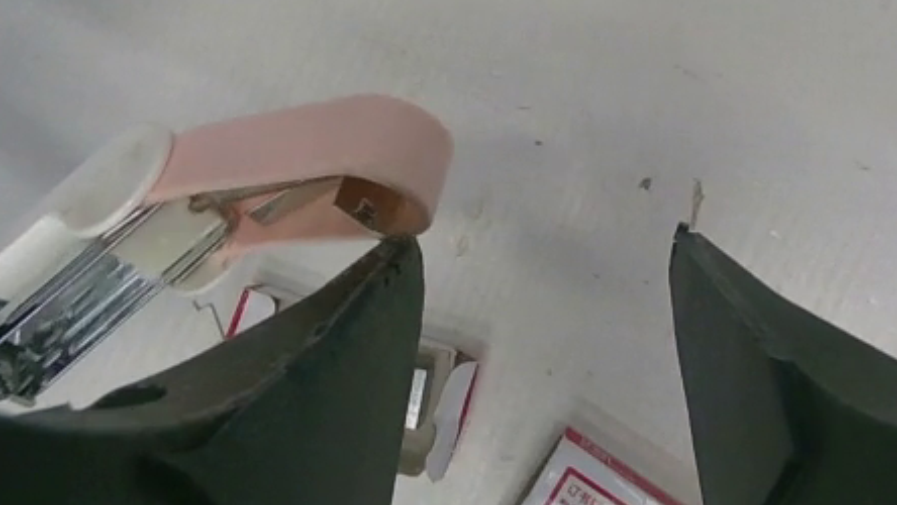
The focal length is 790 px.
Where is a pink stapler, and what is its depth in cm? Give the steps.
Pixel: (162, 209)
Endpoints: (144, 126), (212, 284)
Apparent size = sqrt((212 - 144)^2 + (284 - 126)^2) = 172 px
Real size: about 3.5 cm
Depth = focal length * real size / apparent size = 790 * 3.5 / 172 = 16.1 cm
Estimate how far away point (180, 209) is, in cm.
14.9
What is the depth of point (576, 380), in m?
0.239
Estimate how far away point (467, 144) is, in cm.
24.7
